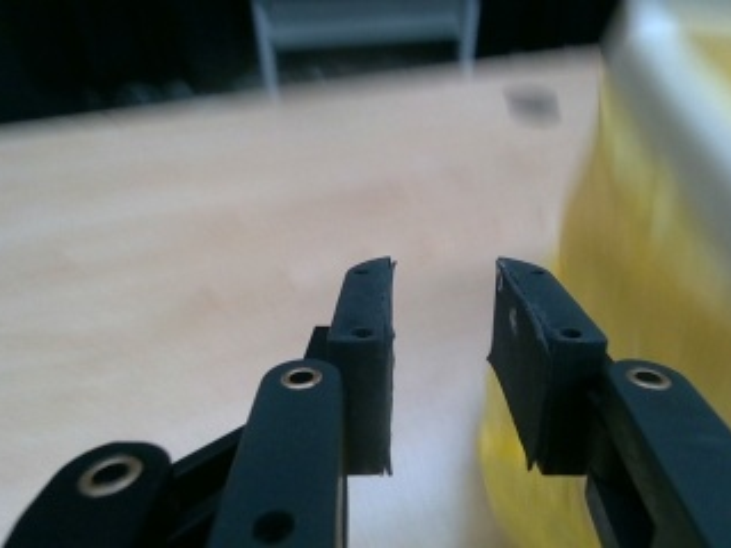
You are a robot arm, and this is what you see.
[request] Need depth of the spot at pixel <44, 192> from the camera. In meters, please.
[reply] 0.343 meters.
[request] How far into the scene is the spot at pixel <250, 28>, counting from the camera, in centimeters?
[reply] 175.1 centimeters.
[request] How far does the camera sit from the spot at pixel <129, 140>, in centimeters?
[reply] 39.7 centimeters.
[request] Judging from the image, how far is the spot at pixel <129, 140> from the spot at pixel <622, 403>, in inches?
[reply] 16.4 inches.
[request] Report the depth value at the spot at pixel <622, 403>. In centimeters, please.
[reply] 6.2 centimeters.
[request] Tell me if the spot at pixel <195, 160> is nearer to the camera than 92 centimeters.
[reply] Yes.
